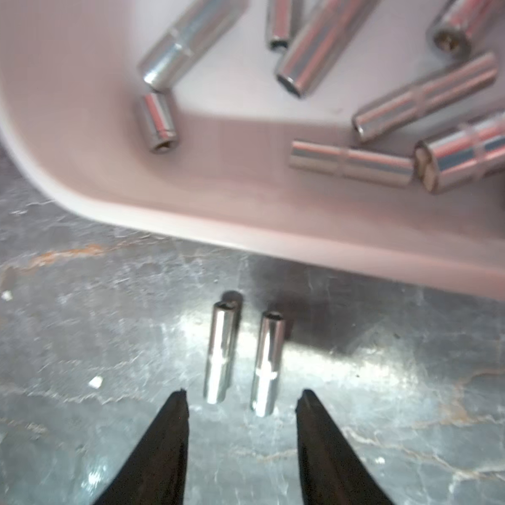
Would shifting the thin socket located at (351,163) to the right, in the camera's view, reduce its clearance from the longer silver socket located at (455,83)? Answer: Yes
If I poke the short shiny socket located at (483,148) on its left side, will it slide toward the centre of the photo? Answer: No
For someone facing the camera, would it be right to tell them the long socket located at (272,325) is on their right compared to the short shiny socket located at (483,148)? Answer: Yes
Would the longer silver socket located at (455,83) sit on the right once the photo is rotated through 180 degrees? Answer: No
Scanning the photo from top to bottom, do you reach the longer silver socket located at (455,83) before the thin socket located at (351,163)? Answer: Yes
If a scanner moves across this frame left to right, which of the long socket located at (272,325) or the thin socket located at (351,163) gets scanned earlier? Answer: The long socket
